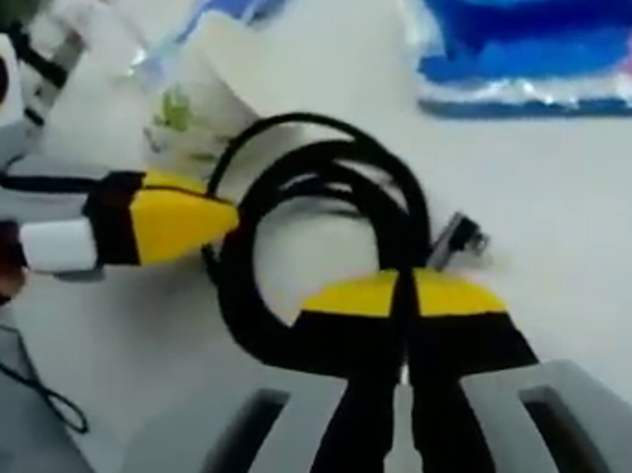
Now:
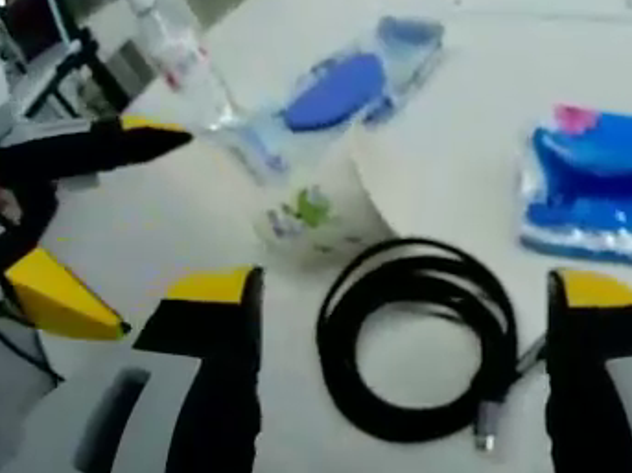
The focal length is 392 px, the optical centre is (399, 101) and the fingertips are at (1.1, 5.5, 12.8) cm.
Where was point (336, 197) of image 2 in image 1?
[195, 93]
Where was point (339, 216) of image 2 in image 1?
[204, 114]
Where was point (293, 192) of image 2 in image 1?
[160, 99]
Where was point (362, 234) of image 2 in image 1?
[230, 130]
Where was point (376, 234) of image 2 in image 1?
[242, 124]
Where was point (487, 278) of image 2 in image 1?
[383, 157]
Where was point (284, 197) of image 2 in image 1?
[155, 109]
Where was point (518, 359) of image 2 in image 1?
[432, 246]
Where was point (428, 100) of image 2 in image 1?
out of view
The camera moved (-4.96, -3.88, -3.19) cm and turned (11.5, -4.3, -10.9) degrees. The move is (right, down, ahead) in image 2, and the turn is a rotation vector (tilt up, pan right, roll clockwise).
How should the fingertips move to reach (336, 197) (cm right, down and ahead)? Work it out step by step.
Same point in image 1: (195, 93)
Lens distortion: too large to triangulate
Depth by eye ≈ 20.2 cm
Right of the camera ≈ -3.3 cm
Down from the camera ≈ 5.1 cm
From the fingertips = (right, down, depth) - fingertips = (-3.3, 5.1, 20.2) - (1.1, 5.5, 12.8) = (-4.4, -0.4, 7.4) cm
Between the fingers? no
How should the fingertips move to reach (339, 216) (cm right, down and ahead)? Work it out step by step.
Same point in image 1: (204, 114)
Lens distortion: too large to triangulate
Depth by eye ≈ 20.2 cm
Right of the camera ≈ -3.2 cm
Down from the camera ≈ 6.2 cm
From the fingertips = (right, down, depth) - fingertips = (-3.2, 6.2, 20.2) - (1.1, 5.5, 12.8) = (-4.3, 0.7, 7.4) cm
Between the fingers? no
